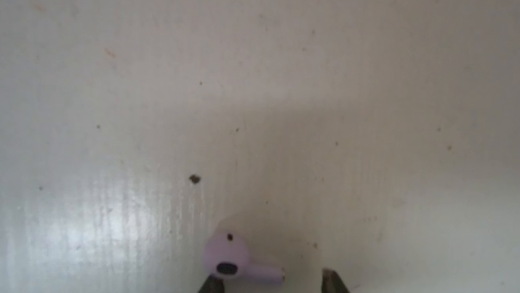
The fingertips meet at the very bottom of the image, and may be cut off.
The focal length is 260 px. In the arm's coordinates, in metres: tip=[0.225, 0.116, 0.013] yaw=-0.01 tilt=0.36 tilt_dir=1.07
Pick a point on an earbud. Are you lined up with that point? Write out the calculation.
Earbud: pixel (233, 260)
Where the gripper would land: (266, 275)
Error right in the picture ≈ -0.012 m
Error up in the picture ≈ 0.008 m
Picture right, in the arm's axes = (cos(yaw), sin(yaw)) = (cos(-0.01), sin(-0.01)) = (1.000, -0.010)
Picture up, in the arm's axes = (-sin(yaw), cos(yaw)) = (0.010, 1.000)
Move = error right × picture right + error up × picture up = -0.012 × (1.000, -0.010) + 0.008 × (0.010, 1.000) = (-0.012, 0.008) m
Goal = tip + move = (0.225, 0.116) + (-0.012, 0.008) = (0.213, 0.124) m
Length of the move = √((-0.012)² + 0.008²) = 0.014 m
Lined up (within 0.02 m)? 0.014 < 0.02, so yes
